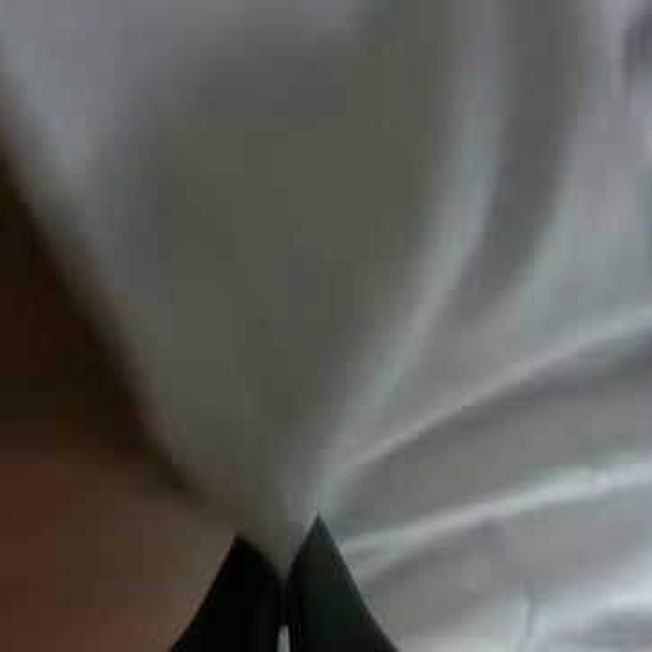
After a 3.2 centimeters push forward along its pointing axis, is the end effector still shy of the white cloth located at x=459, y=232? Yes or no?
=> Yes.
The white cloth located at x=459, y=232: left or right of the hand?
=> Right.
